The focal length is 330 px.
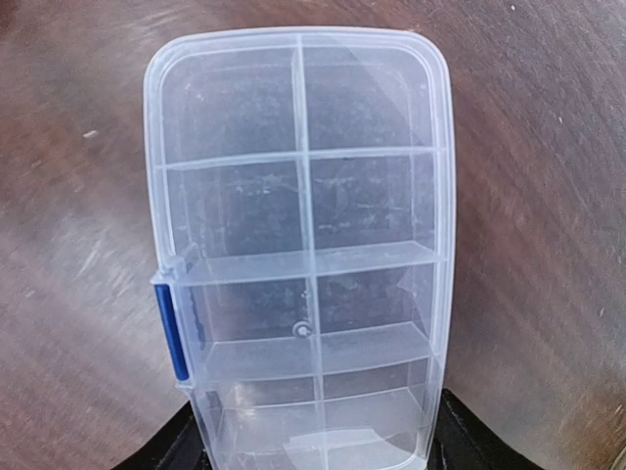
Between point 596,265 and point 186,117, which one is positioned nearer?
point 186,117

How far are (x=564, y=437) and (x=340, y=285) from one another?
19.4 cm

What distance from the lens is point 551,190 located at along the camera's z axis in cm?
10.9

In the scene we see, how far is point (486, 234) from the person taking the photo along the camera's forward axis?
10.9cm

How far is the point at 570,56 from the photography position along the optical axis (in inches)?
3.97

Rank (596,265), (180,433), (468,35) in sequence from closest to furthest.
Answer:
1. (180,433)
2. (468,35)
3. (596,265)

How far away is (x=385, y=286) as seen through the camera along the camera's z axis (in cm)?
8.6

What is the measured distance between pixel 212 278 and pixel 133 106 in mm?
66

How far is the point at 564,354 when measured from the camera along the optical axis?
0.409 ft

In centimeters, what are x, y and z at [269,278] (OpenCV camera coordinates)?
(-1.1, 1.1, 7.8)

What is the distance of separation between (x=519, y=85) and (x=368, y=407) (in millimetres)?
124

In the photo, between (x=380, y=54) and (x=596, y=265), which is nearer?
(x=380, y=54)

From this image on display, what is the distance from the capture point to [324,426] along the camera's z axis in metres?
0.08

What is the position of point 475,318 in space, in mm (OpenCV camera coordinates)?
(61, 33, 115)

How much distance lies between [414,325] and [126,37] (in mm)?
132

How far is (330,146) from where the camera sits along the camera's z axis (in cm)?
7.8

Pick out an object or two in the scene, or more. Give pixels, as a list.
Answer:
- clear organiser box [303, 196]

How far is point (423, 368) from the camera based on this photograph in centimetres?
9.0
